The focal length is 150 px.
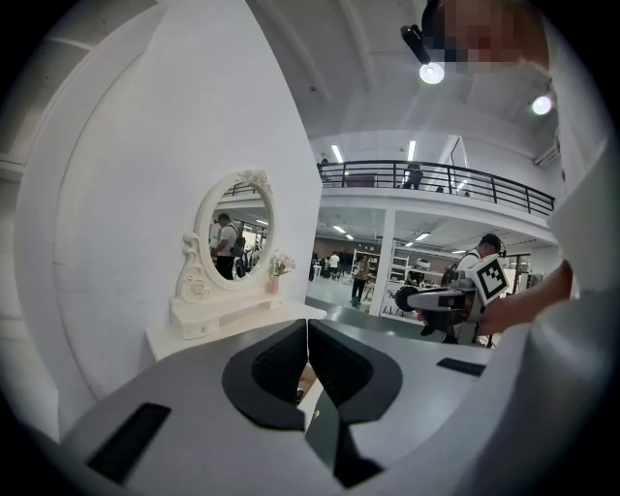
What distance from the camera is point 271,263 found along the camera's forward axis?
3.300 feet

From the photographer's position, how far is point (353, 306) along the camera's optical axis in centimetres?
383.7

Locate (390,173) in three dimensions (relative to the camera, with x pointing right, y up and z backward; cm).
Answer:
(206.3, 187.1, -315.5)

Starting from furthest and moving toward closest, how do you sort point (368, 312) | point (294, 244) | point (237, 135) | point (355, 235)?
1. point (355, 235)
2. point (368, 312)
3. point (294, 244)
4. point (237, 135)

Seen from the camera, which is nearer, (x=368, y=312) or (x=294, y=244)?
(x=294, y=244)

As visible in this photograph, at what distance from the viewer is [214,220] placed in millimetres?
626

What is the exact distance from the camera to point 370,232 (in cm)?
446.1

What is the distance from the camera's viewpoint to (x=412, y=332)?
7.857 ft

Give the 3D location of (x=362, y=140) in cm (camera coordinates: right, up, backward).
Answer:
(169.9, 337.1, -382.5)

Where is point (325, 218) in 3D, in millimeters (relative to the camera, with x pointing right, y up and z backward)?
(534, 971, -4655)

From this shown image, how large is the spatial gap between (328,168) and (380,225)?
7.451 ft

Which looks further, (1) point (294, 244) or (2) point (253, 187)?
(1) point (294, 244)

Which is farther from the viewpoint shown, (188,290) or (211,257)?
(211,257)

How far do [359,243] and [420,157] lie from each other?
3627 mm

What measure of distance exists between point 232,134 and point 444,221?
457.3cm

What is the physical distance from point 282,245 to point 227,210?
50.1cm

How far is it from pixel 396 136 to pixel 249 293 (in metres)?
5.318

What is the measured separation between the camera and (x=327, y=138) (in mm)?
3999

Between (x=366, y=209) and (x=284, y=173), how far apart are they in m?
3.085

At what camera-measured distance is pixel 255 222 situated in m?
0.880

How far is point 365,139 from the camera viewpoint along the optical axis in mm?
3774

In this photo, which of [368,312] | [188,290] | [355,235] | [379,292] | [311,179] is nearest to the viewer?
[188,290]

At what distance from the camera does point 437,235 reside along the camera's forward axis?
3.666m
